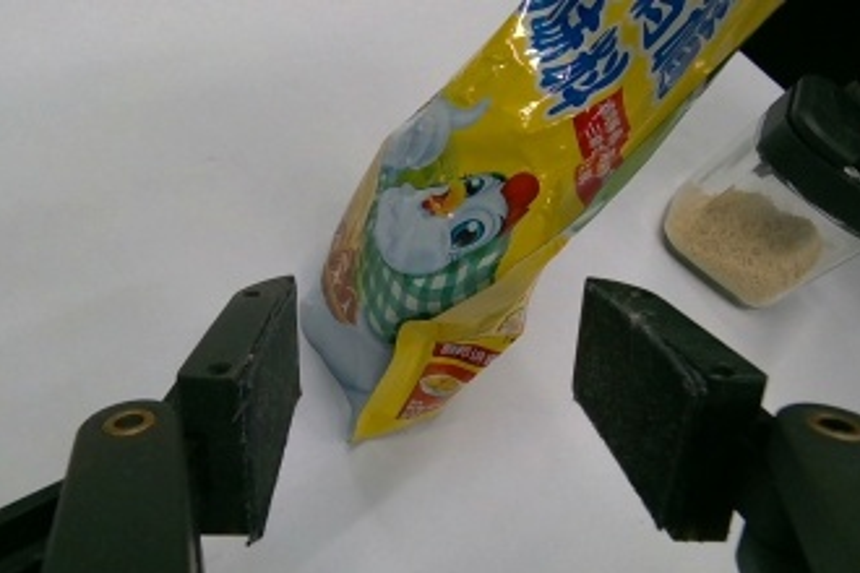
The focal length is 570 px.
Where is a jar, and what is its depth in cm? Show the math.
Location: (814, 188)
Opposite edges: (741, 137), (846, 260)
Apparent size = √((846 - 741)² + (260 - 137)²) = 162 px
True size ≈ 7.6 cm
Depth = focal length × true size / apparent size = 570 × 7.6 / 162 = 26.7 cm
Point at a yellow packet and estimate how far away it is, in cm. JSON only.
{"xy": [488, 181], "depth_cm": 13.8}
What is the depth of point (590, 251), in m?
0.286
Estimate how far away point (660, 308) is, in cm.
9.2
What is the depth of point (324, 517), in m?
0.170
